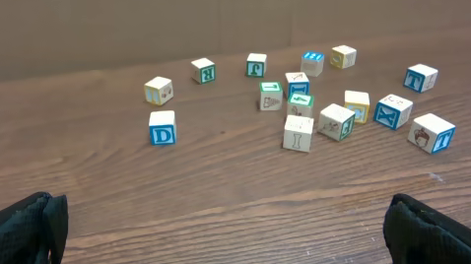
If a wipe transition reveals the image starting from the left edge, is the gripper revealed before or after the brown fruit-like drawing at pixel (422, 137)? before
Which is horizontally closer to the image's right edge, the pale cube at pixel (299, 125) or the brown fruit-like drawing at pixel (422, 137)? the brown fruit-like drawing
Suppose a check flags an error unless the pale cube at pixel (299, 125) sits left of the gripper from the camera's view. Would the check pass? no
